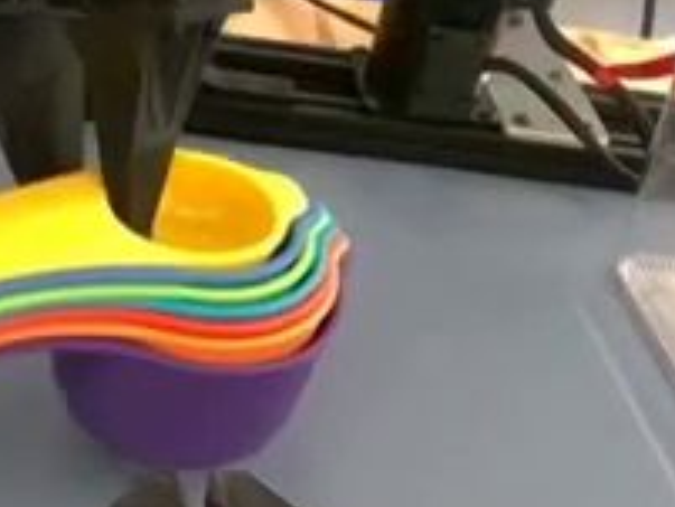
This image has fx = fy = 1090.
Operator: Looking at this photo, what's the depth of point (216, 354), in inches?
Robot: roughly 12.1 in
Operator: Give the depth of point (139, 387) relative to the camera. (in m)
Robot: roughly 0.313 m
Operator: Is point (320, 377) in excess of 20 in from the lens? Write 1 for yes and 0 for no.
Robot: 0
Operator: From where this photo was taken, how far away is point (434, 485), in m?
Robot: roughly 0.368 m
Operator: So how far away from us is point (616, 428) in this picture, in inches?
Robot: roughly 16.2 in
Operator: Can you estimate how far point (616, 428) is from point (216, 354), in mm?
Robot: roughly 171 mm
